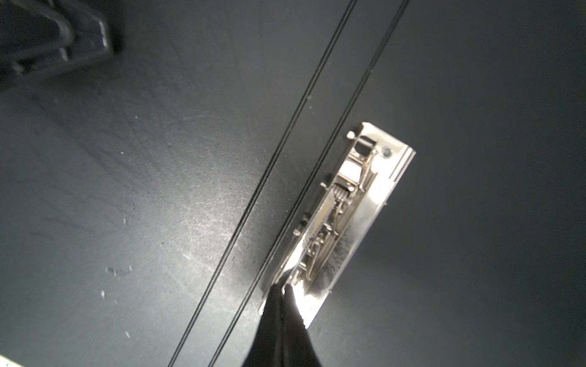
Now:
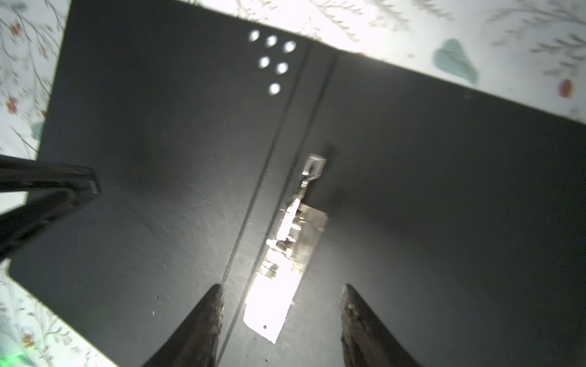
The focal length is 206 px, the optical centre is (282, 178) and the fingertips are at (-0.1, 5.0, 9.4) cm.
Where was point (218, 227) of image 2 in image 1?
[227, 160]
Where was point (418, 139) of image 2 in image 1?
out of view
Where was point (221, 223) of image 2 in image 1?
[233, 153]
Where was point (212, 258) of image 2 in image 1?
[214, 209]
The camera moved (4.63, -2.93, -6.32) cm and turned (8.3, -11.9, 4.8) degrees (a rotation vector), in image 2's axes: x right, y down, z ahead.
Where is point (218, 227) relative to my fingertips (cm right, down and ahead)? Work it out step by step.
Match in image 1: (227, 160)
Lens distortion: small
Corrected for the turn = (227, 160) rotated by (-8.3, 11.9, -4.8) degrees = (271, 193)
Shift in x = 271 - 218 = 53 px
Pixels from centre = 271 - 282 = -11 px
Depth = (focal length × move right - pixels from centre × move ahead) / shift = (206 × 4.63 - (-11) × (-6.32)) / 53 = (953.78 - 69.52) / 53 = 884.26 / 53 = 16.7 cm
Right of the camera ≈ -5.2 cm
Down from the camera ≈ 3.7 cm
Offset = (right, down, depth) - fingertips = (-5.2, 3.7, 16.7) - (-0.1, 5.0, 9.4) = (-5.1, -1.3, 7.3) cm
Between the fingers? no
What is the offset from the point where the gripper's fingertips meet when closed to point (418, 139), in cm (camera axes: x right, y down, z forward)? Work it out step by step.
Match in image 1: out of view, so can't triangulate
Estimated depth ≈ 13.2 cm
Right of the camera = (x - centre x) × depth / focal length = (418 - 282) × 13.2 / 206 = 8.7 cm
Down from the camera = (y - centre y) × depth / focal length = (139 - 178) × 13.2 / 206 = -2.5 cm
Offset = (right, down, depth) - fingertips = (8.7, -2.5, 13.2) - (-0.1, 5.0, 9.4) = (8.8, -7.5, 3.8) cm
Between the fingers? no
